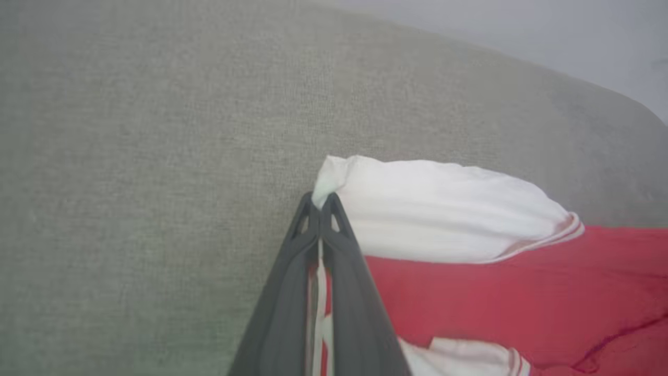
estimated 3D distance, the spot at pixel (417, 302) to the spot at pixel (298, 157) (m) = 0.129
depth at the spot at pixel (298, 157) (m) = 0.190
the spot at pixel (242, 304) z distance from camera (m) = 0.144
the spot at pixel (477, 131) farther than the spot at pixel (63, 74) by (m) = 0.075
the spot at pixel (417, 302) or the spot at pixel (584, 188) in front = spot at pixel (417, 302)
